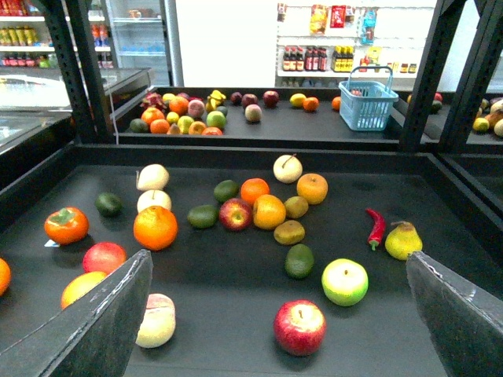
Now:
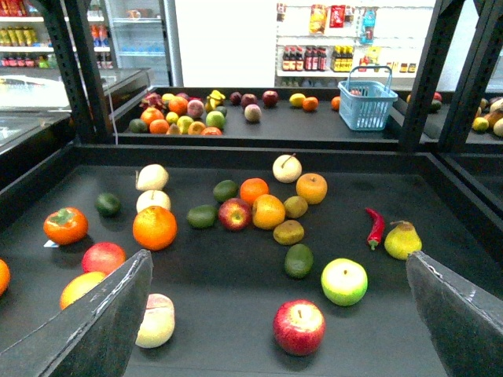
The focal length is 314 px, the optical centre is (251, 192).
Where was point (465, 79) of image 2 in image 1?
[466, 80]
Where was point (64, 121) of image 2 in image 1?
[65, 121]
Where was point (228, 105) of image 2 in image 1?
[228, 105]
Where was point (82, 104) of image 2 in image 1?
[83, 104]
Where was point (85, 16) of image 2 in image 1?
[86, 15]
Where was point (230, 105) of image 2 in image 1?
[231, 105]
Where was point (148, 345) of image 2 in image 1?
[149, 345]
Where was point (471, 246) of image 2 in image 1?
[472, 246]
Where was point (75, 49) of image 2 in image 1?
[75, 49]
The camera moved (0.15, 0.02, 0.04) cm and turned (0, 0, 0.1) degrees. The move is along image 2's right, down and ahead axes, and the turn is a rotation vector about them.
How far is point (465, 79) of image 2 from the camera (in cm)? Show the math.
Same point in image 1: (466, 80)
Lens distortion: small
Corrected for the turn = (466, 80) rotated by (0, 0, -0.1) degrees = (466, 80)
Shift in x = 466 − 465 = 1 px, too small to triangulate
Depth ≈ 93.9 cm
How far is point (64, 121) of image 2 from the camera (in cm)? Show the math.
Same point in image 1: (65, 121)
Lens distortion: small
Corrected for the turn = (65, 121) rotated by (0, 0, -0.1) degrees = (65, 121)
Shift in x = 65 − 64 = 1 px, too small to triangulate
Depth ≈ 110.6 cm
